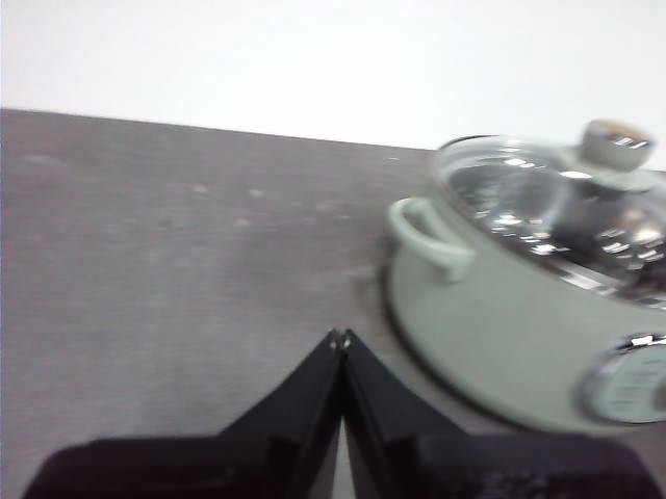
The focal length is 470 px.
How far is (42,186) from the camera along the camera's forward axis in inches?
19.46

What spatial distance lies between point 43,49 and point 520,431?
0.701 m

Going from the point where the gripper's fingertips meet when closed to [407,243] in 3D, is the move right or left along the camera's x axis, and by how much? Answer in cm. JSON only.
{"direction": "right", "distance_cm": 4.5}

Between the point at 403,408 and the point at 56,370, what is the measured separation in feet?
1.011

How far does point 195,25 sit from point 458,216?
0.502 meters

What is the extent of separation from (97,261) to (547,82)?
0.730 metres

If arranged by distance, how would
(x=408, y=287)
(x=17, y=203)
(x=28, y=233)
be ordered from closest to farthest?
(x=408, y=287)
(x=28, y=233)
(x=17, y=203)

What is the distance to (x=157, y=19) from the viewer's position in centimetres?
62.1

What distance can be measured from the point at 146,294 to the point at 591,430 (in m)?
0.348

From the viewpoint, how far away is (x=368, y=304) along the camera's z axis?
1.430 feet

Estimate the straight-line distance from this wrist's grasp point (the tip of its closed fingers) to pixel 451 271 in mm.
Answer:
200

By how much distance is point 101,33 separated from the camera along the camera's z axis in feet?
2.022

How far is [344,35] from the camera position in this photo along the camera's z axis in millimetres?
683

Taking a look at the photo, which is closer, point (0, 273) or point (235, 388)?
point (235, 388)

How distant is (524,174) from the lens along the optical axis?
1.489 ft

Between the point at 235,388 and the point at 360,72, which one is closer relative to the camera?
the point at 235,388

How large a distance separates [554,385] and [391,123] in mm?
560

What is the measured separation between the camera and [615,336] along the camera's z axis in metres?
0.277

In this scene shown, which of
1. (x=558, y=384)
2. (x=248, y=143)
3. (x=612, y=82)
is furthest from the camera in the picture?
(x=612, y=82)

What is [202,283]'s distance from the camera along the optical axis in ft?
1.361

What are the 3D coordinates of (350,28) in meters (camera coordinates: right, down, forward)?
(0.013, -0.317, 0.678)

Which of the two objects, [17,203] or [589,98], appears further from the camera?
[589,98]

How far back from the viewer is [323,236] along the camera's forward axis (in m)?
0.517

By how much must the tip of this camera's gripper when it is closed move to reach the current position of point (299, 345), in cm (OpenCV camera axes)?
(-3.3, 4.9, 24.3)

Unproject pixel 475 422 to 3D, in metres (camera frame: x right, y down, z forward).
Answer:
(0.099, 0.127, 0.349)

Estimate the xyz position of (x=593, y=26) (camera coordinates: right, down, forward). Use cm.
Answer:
(39.8, -35.3, 74.6)

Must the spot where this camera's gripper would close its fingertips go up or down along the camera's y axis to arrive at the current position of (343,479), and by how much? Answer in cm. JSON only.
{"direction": "down", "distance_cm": 11.5}
